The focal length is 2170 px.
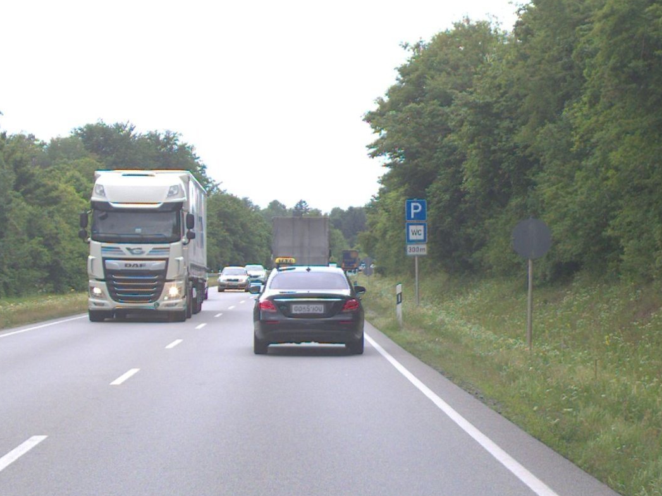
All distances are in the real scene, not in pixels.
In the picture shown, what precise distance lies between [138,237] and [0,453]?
40.7 meters

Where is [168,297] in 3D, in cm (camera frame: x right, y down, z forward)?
(-431, 130, 5740)

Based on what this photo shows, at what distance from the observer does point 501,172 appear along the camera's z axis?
62.9 meters

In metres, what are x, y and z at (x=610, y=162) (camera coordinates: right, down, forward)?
(6.22, -1.89, 48.33)

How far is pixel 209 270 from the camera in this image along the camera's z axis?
6045cm

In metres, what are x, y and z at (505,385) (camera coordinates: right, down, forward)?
(2.14, 1.67, 26.55)

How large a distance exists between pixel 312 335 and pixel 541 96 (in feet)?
91.9

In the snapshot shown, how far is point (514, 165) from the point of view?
2477 inches

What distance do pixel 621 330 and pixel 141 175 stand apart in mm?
23179

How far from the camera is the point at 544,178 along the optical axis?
60872 millimetres

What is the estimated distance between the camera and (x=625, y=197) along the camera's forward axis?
4789 cm

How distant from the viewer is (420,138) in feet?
260

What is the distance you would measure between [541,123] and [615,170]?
11817 mm

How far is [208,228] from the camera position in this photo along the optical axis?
5962 cm

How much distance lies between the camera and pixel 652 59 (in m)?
37.6

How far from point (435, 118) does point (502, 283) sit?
9.70m

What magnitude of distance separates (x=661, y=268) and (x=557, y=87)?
13.1 metres

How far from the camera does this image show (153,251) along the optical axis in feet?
188
